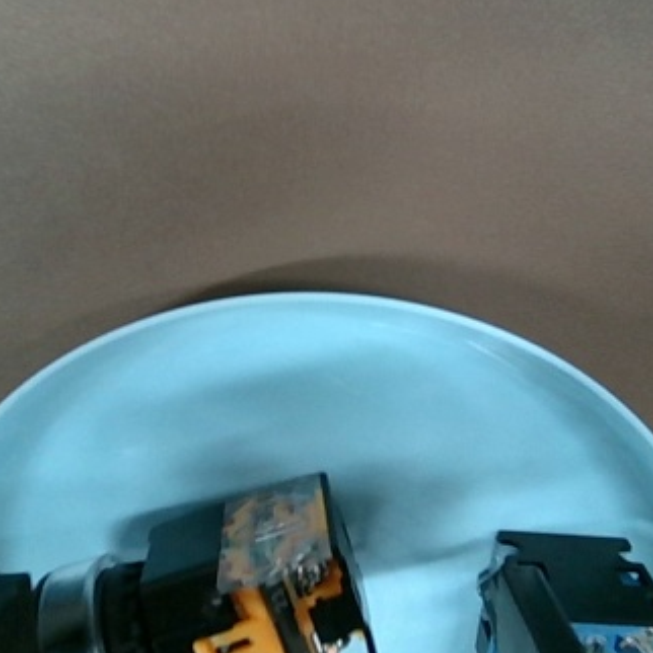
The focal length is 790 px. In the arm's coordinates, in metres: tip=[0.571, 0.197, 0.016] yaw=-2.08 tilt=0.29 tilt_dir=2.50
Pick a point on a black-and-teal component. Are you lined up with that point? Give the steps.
Black-and-teal component: pixel (585, 599)
Where the gripper would land: (271, 585)
Gap right in the picture ≈ 0.066 m
Gap up in the picture ≈ -0.005 m
Picture right, in the arm's axes = (cos(yaw), sin(yaw)) = (cos(-2.08), sin(-2.08)) = (-0.487, -0.873)
Picture up, in the arm's axes = (-sin(yaw), cos(yaw)) = (0.873, -0.487)
Move = gap right * picture right + gap up * picture up = 0.066 * (-0.487, -0.873) + (-0.005) * (0.873, -0.487) = (-0.037, -0.055) m
Goal = tip + move = (0.571, 0.197) + (-0.037, -0.055) = (0.534, 0.142) m
Distance to move = sqrt((-0.037)^2 + (-0.055)^2) = 0.066 m
Lined up (within 0.02 m)? 0.066 >= 0.02, so no
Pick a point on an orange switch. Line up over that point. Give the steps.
Orange switch: pixel (242, 599)
Where the gripper would land: (271, 585)
Gap right in the picture ≈ -0.005 m
Gap up in the picture ≈ 0.005 m
Picture right, in the arm's axes = (cos(yaw), sin(yaw)) = (cos(-2.08), sin(-2.08)) = (-0.487, -0.873)
Picture up, in the arm's axes = (-sin(yaw), cos(yaw)) = (0.873, -0.487)
Move = gap right * picture right + gap up * picture up = -0.005 * (-0.487, -0.873) + 0.005 * (0.873, -0.487) = (0.007, 0.002) m
Goal = tip + move = (0.571, 0.197) + (0.007, 0.002) = (0.578, 0.199) m
Distance to move = sqrt(0.007^2 + 0.002^2) = 0.007 m
Lined up before the move (within 0.02 m)? 0.007 < 0.02, so yes
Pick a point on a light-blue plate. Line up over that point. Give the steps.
Light-blue plate: pixel (333, 384)
Where the gripper would land: (271, 585)
Gap right in the picture ≈ 0.012 m
Gap up in the picture ≈ 0.035 m
Picture right, in the arm's axes = (cos(yaw), sin(yaw)) = (cos(-2.08), sin(-2.08)) = (-0.487, -0.873)
Picture up, in the arm's axes = (-sin(yaw), cos(yaw)) = (0.873, -0.487)
Move = gap right * picture right + gap up * picture up = 0.012 * (-0.487, -0.873) + 0.035 * (0.873, -0.487) = (0.025, -0.028) m
Goal = tip + move = (0.571, 0.197) + (0.025, -0.028) = (0.596, 0.169) m
Distance to move = sqrt(0.025^2 + (-0.028)^2) = 0.038 m
Lined up before the move (within 0.02 m)? 0.038 >= 0.02, so no
